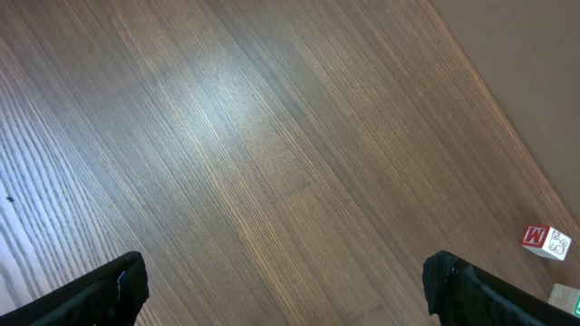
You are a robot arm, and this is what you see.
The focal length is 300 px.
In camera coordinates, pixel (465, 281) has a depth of 0.078 m.
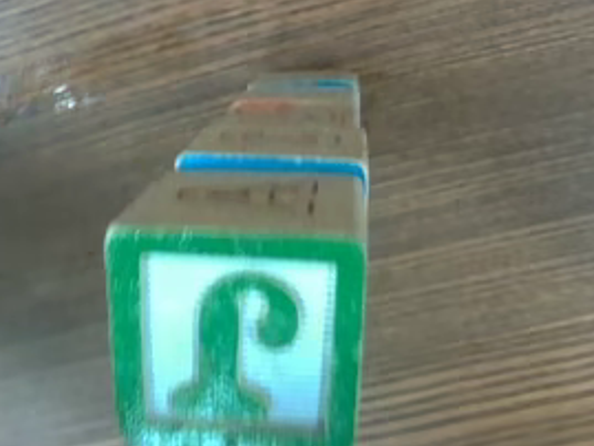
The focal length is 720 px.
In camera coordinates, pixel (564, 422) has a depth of 0.253 m.
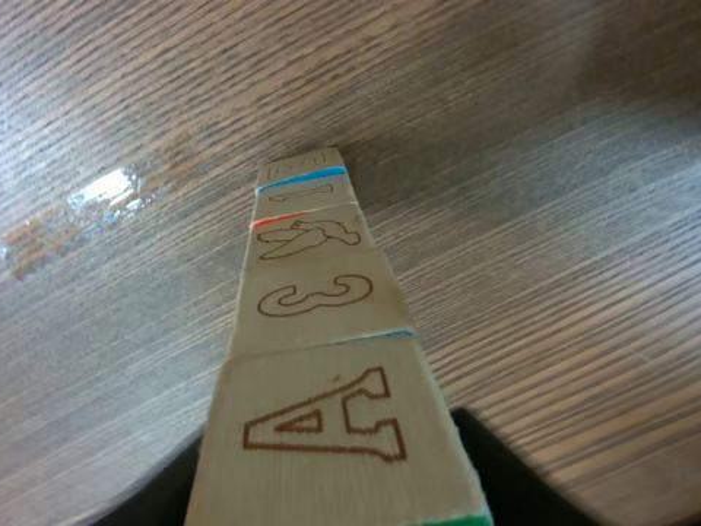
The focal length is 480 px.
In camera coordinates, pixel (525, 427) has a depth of 0.255 m.
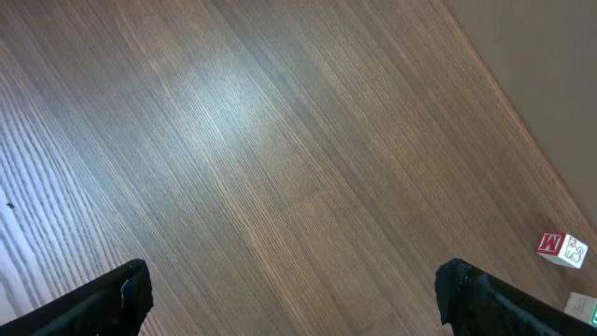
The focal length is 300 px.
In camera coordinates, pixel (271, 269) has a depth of 0.336 m.
